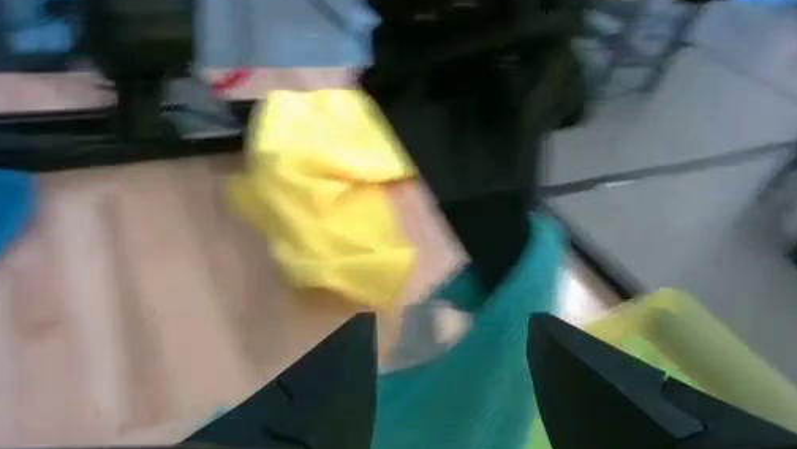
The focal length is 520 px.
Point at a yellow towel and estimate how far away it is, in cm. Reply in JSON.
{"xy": [326, 154], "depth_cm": 52.0}
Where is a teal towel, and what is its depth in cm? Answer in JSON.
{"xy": [456, 403], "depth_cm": 15.4}
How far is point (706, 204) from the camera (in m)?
2.490
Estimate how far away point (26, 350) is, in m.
0.334
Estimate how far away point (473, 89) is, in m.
0.145
